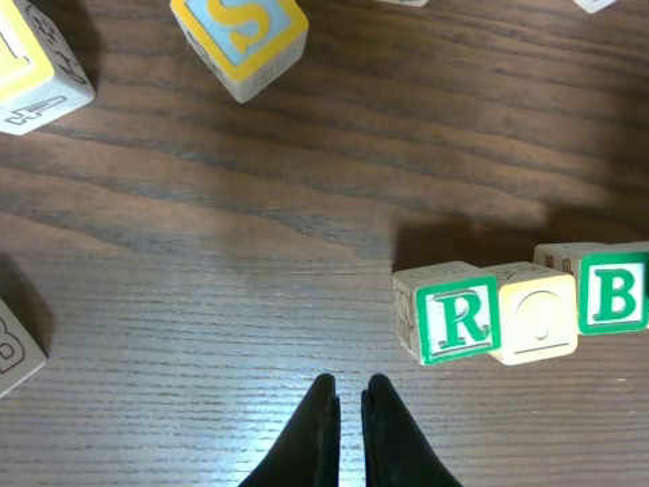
Measured from the camera, the farther of the yellow-faced block near <0, 61> and the point at <246, 334> is the point at <246, 334>.
The z-distance from the camera to the point at <15, 441> is 0.166 m.
From where the picture was taken, the point at <628, 199> is about 0.184 m away.
Depth-wise, of the point at <43, 234> and the point at <514, 379>, the nearer is the point at <43, 234>.
